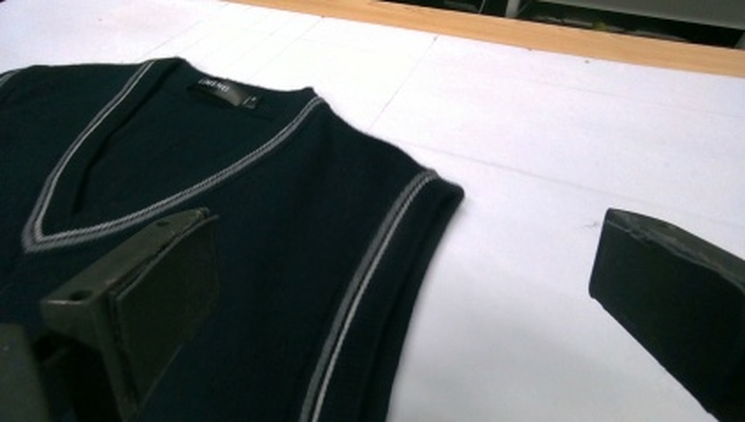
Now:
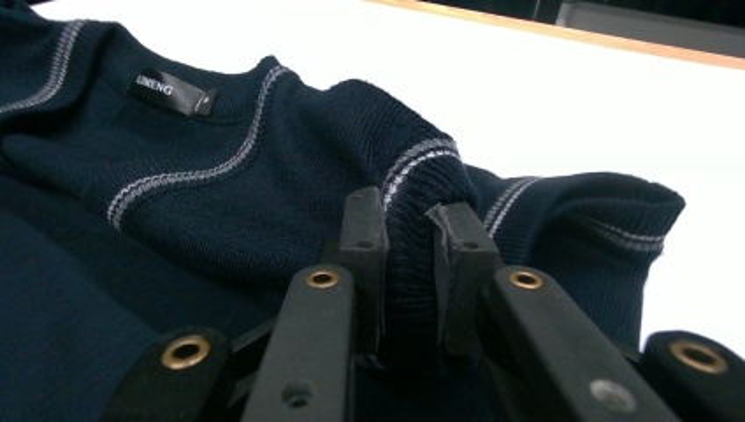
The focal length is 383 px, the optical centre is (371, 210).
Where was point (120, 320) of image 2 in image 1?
out of view
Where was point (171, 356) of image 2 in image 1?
on the gripper
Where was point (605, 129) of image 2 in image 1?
[518, 170]
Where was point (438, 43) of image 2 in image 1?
[345, 62]
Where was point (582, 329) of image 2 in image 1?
on the gripper
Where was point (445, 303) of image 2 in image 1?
on the gripper
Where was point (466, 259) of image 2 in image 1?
on the gripper
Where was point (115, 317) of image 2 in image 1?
out of view
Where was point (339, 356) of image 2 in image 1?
on the gripper
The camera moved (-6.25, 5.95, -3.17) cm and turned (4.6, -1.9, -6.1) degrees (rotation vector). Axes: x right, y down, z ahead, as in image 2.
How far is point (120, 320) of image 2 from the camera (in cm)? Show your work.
Match in image 1: out of view, so can't triangulate
Depth by eye ≈ 13.8 cm
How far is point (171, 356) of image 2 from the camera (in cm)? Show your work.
Match in image 1: it moves with the camera, so can't triangulate
Depth by eye ≈ 5.7 cm
